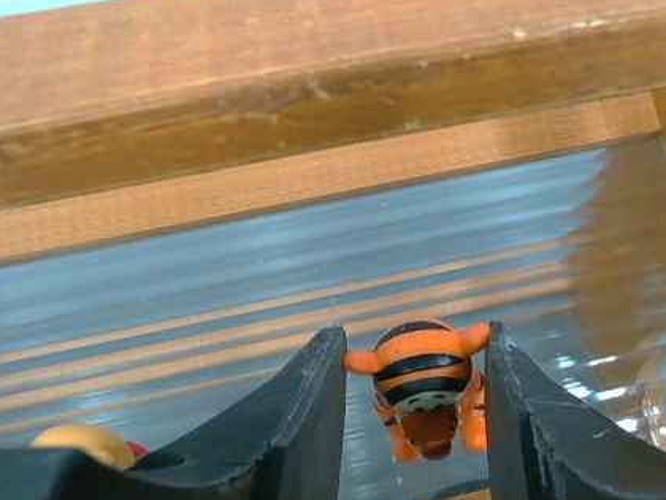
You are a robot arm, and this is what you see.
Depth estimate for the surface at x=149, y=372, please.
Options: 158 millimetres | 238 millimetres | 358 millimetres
238 millimetres
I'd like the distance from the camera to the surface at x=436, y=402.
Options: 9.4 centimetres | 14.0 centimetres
14.0 centimetres
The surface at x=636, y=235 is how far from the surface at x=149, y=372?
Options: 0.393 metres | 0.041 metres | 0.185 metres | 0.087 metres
0.185 metres
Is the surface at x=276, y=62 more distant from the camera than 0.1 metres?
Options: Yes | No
No
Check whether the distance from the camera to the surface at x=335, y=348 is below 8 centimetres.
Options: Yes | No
No
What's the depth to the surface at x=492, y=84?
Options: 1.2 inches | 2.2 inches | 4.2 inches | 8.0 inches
2.2 inches
